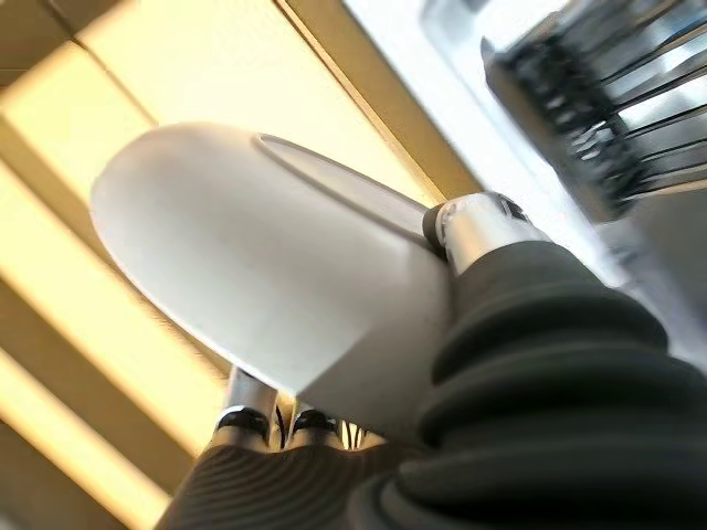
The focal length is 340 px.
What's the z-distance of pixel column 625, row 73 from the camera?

32.1cm

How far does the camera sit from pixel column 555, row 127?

33.8cm

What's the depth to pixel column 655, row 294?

40.3cm

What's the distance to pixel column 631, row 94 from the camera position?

32.8cm

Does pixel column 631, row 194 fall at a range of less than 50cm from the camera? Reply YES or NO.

YES

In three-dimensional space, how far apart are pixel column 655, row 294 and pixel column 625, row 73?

25.3cm

